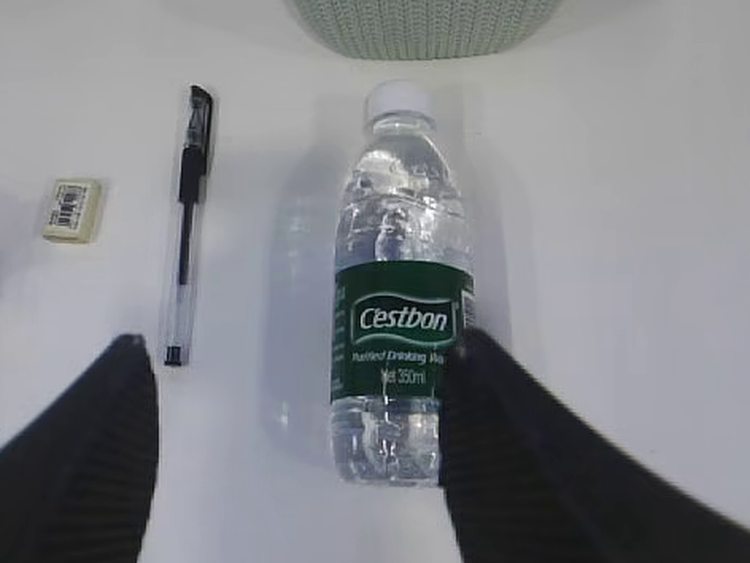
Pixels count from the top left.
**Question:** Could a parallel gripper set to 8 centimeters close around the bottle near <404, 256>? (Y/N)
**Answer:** Y.

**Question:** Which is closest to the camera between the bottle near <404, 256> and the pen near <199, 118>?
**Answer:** The bottle.

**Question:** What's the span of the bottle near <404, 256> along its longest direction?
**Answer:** 17.6 centimeters.

